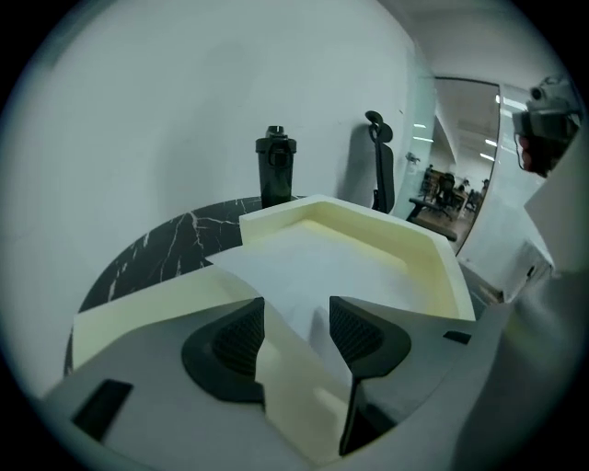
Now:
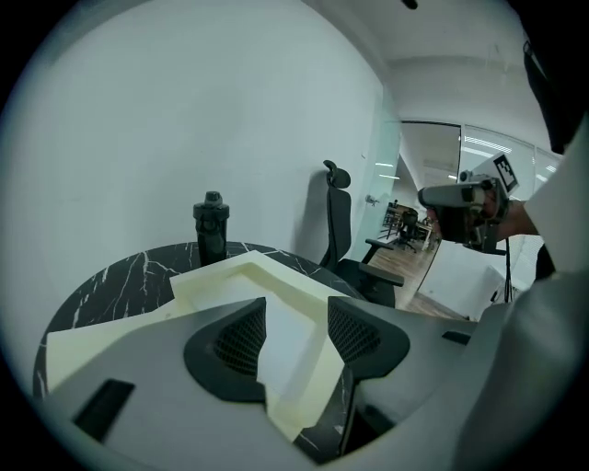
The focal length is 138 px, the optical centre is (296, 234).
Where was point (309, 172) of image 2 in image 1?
[350, 126]
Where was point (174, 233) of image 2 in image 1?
[215, 194]
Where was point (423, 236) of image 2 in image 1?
[459, 204]
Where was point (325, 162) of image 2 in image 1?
[367, 113]
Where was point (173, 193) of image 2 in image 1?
[213, 151]
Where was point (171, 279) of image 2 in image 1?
[241, 217]
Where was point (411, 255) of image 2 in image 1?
[447, 222]
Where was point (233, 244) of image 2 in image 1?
hidden
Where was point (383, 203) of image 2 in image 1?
[423, 163]
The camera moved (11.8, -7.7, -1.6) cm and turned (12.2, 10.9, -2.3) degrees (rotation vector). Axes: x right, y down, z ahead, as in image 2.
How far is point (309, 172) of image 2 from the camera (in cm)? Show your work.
Match in image 1: (350, 126)
Lens distortion: too large to triangulate
Depth ≈ 90.0 cm
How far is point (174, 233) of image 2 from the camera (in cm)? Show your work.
Match in image 1: (215, 194)
Lens distortion: too large to triangulate
Depth ≈ 52.7 cm
